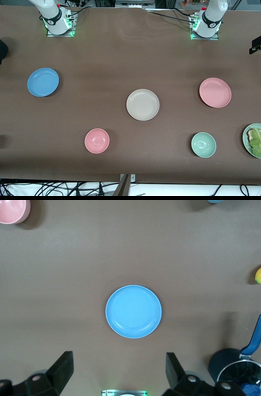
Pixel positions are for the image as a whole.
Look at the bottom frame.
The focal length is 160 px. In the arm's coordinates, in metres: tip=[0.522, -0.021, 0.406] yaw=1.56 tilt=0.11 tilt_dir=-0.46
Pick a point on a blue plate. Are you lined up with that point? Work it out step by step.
Blue plate: at (133, 312)
Where the gripper would land: (132, 290)
Offset right in the picture: about 0.000 m
Offset up in the picture: about -0.080 m
Picture right, in the arm's axes = (cos(yaw), sin(yaw)) = (cos(1.56), sin(1.56)) = (0.011, 1.000)
Picture up, in the arm's axes = (-sin(yaw), cos(yaw)) = (-1.000, 0.011)
Move = offset right * picture right + offset up * picture up = 0.000 * (0.011, 1.000) + (-0.080) * (-1.000, 0.011) = (0.080, -0.001) m
New position = tip + move = (0.522, -0.021) + (0.080, -0.001) = (0.602, -0.022) m
Length of the move = sqrt(0.080^2 + (-0.001)^2) = 0.080 m
Lined up (within 0.02 m)? 0.080 >= 0.02, so no
